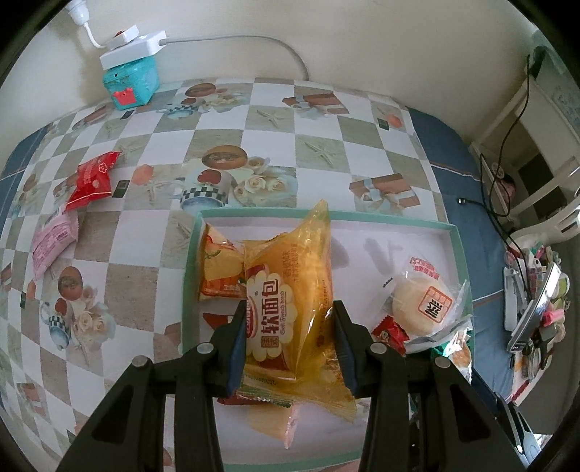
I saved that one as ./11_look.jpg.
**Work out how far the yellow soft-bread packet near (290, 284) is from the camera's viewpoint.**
around 9.8 cm

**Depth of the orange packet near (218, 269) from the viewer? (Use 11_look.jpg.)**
around 15.6 cm

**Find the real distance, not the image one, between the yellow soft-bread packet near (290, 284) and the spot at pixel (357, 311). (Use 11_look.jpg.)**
around 12.5 cm

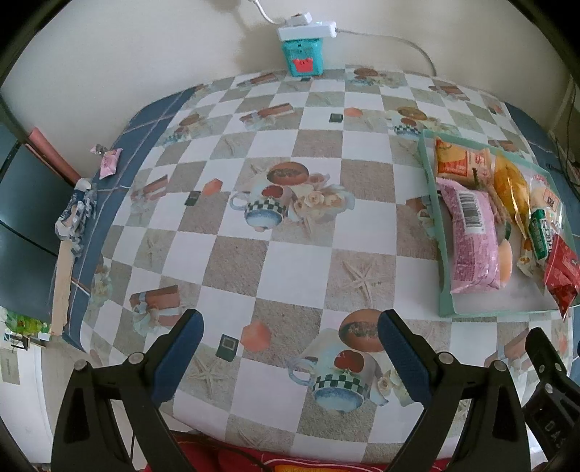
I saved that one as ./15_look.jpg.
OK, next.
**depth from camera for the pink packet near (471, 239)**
around 13.4 cm

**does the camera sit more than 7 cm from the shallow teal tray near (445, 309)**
yes

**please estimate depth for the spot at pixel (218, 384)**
around 18.3 cm

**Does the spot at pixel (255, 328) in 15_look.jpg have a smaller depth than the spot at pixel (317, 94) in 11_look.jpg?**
yes

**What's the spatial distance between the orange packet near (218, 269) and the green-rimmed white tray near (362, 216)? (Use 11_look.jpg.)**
around 13.9 cm

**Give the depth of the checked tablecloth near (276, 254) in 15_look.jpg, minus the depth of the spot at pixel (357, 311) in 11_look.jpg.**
3.1 cm

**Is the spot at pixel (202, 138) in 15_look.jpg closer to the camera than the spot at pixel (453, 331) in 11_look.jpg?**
no

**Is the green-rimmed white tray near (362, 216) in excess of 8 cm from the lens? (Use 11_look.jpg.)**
yes

